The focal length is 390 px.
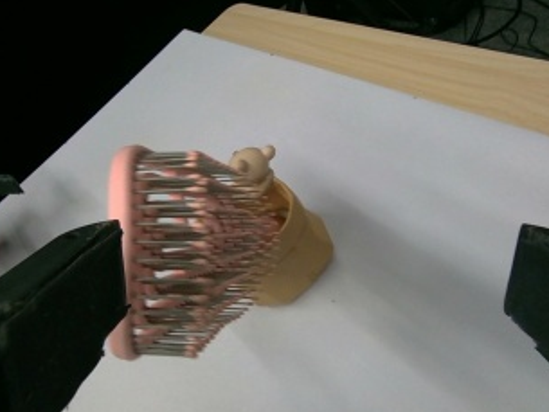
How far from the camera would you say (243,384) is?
28.1 centimetres

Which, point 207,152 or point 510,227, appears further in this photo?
point 207,152

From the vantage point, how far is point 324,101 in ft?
1.328

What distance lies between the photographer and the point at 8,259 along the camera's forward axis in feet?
1.517

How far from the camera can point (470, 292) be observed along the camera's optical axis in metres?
0.257

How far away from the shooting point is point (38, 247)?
453mm

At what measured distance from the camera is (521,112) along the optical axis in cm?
33.8

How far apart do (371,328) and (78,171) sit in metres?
0.417

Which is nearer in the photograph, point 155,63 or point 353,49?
point 353,49

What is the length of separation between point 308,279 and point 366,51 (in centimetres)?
30.1

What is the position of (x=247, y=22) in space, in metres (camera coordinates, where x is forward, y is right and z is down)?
(0.590, -0.041, -0.279)

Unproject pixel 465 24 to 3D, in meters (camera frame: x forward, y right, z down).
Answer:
(1.376, 0.678, -0.646)

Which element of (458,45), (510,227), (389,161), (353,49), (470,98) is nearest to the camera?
(510,227)

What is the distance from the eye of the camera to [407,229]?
29.7 cm

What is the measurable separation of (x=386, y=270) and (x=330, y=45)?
1.047ft

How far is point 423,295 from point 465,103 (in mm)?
202

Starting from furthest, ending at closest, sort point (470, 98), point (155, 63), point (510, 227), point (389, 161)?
point (155, 63) > point (470, 98) > point (389, 161) > point (510, 227)

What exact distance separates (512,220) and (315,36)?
1.140ft

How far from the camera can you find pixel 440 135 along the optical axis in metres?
0.330

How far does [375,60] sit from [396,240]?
0.796ft

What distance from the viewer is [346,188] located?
33.8cm

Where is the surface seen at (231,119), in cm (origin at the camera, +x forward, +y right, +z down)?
(44.5, -4.9, -9.8)

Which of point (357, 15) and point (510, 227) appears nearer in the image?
point (510, 227)
